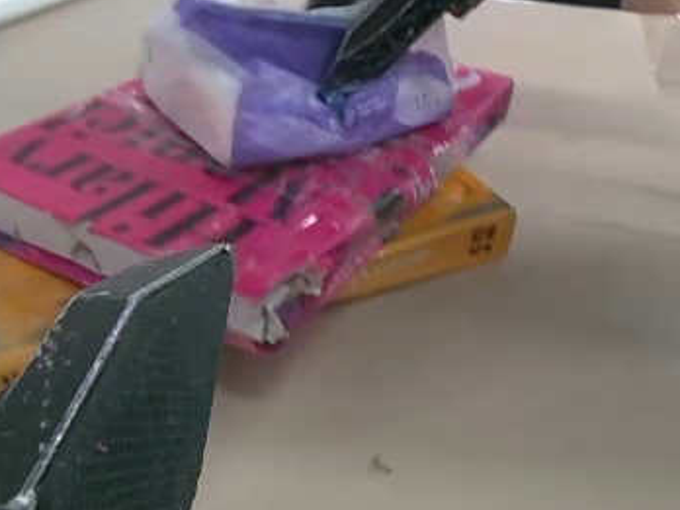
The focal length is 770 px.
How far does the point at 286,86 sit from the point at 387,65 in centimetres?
5.0

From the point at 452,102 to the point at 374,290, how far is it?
0.333 feet

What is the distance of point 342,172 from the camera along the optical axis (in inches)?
12.41

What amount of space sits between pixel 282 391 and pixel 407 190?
3.83 inches

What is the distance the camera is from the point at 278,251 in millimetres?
272

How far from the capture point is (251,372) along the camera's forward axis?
0.293 metres

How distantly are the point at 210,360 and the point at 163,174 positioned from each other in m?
0.229

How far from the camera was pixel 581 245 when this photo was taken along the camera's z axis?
0.365 m

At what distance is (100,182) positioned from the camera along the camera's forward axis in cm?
30.7

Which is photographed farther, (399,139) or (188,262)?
(399,139)

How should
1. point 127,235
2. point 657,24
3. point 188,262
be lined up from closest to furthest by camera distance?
point 188,262, point 127,235, point 657,24

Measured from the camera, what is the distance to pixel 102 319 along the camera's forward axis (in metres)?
0.074

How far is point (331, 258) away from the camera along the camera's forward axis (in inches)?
11.18

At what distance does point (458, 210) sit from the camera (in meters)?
0.349

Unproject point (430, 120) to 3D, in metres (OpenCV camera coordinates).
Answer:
(0.043, -0.063, 0.356)

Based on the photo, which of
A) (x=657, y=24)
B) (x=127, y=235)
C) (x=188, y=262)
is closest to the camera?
(x=188, y=262)

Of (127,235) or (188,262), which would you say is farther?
(127,235)

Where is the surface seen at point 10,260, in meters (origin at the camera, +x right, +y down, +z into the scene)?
(-0.126, 0.002, 0.312)

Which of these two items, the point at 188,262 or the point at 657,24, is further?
the point at 657,24

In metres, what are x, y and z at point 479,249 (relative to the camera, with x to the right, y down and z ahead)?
(0.065, -0.003, 0.352)

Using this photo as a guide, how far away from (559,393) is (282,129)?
0.149 m

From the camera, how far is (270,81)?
31.0 centimetres

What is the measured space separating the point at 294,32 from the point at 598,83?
30.0 cm
